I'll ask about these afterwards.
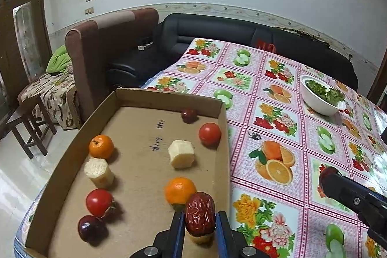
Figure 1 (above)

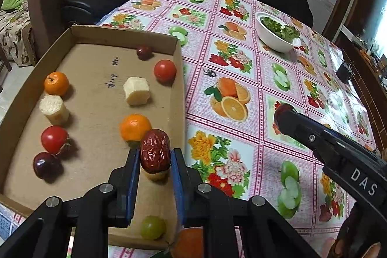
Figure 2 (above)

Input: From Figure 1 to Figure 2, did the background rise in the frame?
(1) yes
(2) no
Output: (1) yes
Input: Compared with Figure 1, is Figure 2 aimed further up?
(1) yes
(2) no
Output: (2) no
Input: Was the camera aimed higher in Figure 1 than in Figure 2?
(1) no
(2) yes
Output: (2) yes
